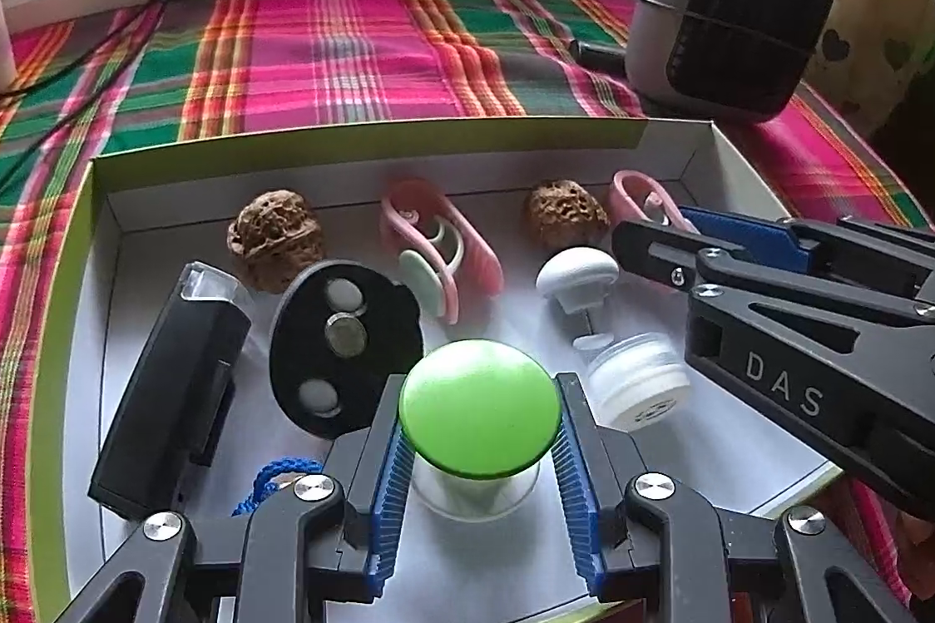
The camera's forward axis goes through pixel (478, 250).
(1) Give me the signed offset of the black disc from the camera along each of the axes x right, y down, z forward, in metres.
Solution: [-0.033, 0.021, 0.119]
